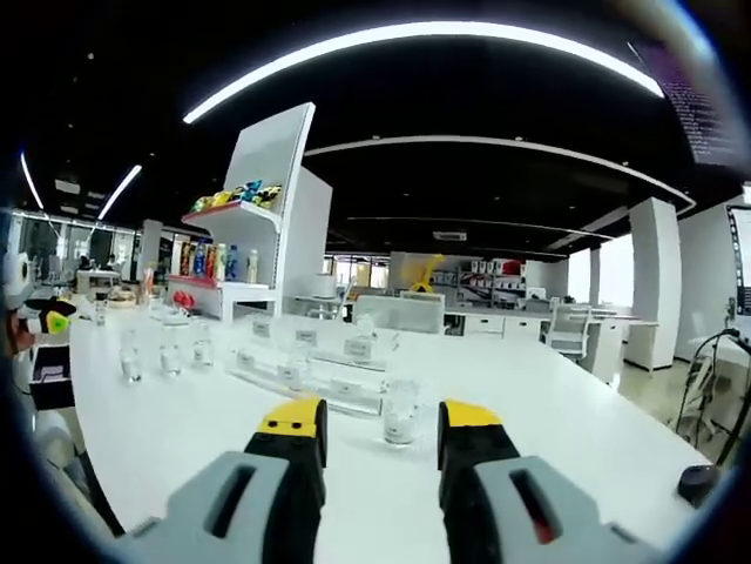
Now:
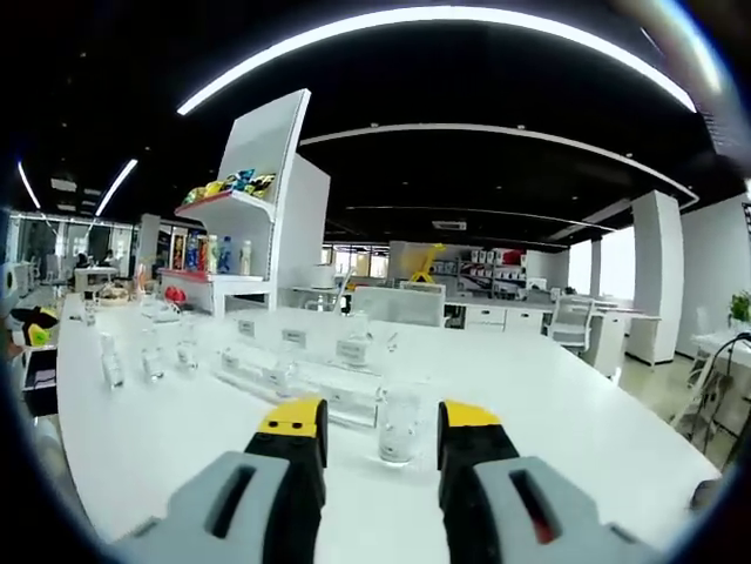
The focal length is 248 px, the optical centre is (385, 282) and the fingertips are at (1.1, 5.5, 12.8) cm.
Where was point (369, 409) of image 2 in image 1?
[374, 401]
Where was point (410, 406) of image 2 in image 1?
[411, 390]
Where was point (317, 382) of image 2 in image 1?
[327, 378]
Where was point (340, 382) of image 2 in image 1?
[348, 377]
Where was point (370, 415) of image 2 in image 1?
[375, 405]
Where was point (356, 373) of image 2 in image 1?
[362, 369]
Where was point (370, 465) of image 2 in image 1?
[375, 446]
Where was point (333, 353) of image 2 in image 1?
[342, 351]
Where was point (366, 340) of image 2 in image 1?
[372, 339]
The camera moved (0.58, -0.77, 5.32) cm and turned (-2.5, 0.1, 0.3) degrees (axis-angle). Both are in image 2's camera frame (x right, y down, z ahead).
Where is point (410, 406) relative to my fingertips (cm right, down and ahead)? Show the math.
Match in image 1: (411, 390)
Lens distortion: small
Corrected for the turn = (411, 390) rotated by (2.5, -0.1, -0.3) degrees = (411, 377)
Disparity in y = 377 − 406 = -29 px
Pixels from centre = 377 − 282 = 95 px
Depth = (focal length × move down − pixels from centre × move ahead) / disparity = (248 × (-0.77) − 95 × 5.32) / (-29) = (-190.96 − 505.4) / (-29) = -696.36 / (-29) = 24.0 cm
Right of the camera ≈ 2.7 cm
Down from the camera ≈ 13.1 cm
From the fingertips = (right, down, depth) − fingertips = (2.7, 13.1, 24.0) − (1.1, 5.5, 12.8) = (1.6, 7.6, 11.2) cm
Between the fingers? no
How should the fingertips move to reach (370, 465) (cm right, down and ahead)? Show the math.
Match in image 1: (375, 446)
Lens distortion: too large to triangulate
Depth ≈ 22.8 cm
Right of the camera ≈ -1.7 cm
Down from the camera ≈ 21.0 cm
From the fingertips = (right, down, depth) − fingertips = (-1.7, 21.0, 22.8) − (1.1, 5.5, 12.8) = (-2.8, 15.5, 10.0) cm
Between the fingers? no
